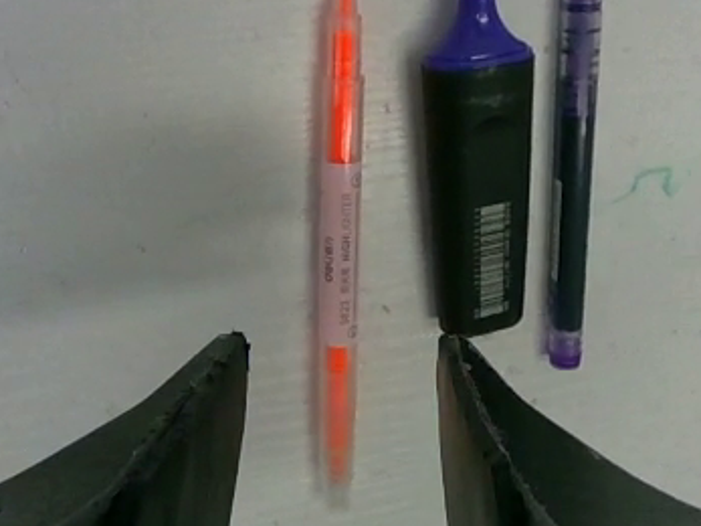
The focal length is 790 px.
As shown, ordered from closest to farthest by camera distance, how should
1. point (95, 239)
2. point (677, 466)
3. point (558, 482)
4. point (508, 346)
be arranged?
point (558, 482) < point (95, 239) < point (508, 346) < point (677, 466)

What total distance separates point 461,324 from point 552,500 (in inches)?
5.30

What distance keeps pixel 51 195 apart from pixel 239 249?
0.044 metres

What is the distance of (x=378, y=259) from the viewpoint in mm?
207

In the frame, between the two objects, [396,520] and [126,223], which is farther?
[396,520]

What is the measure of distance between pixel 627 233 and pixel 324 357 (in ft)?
0.312

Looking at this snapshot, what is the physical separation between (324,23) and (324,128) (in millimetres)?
24

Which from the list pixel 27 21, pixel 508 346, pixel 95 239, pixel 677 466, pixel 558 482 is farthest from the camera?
pixel 677 466

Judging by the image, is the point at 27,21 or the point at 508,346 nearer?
the point at 27,21

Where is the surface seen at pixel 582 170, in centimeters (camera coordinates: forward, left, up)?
(20.4, -6.1, 2.4)

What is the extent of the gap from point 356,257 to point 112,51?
7.6 cm

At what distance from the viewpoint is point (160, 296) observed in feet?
0.637

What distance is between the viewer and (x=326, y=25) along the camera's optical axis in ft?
0.585

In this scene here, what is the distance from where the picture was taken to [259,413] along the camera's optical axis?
0.708ft

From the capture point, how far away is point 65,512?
0.074 metres

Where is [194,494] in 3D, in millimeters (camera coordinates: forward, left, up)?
(98, 19, -28)

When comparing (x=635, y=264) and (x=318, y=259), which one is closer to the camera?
(x=318, y=259)

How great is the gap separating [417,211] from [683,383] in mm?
121

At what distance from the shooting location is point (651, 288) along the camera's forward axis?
0.237 meters

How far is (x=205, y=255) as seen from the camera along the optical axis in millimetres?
193

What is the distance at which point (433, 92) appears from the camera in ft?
0.591

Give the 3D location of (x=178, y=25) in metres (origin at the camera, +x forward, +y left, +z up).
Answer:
(0.170, 0.037, 0.051)

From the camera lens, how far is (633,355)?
9.69 inches
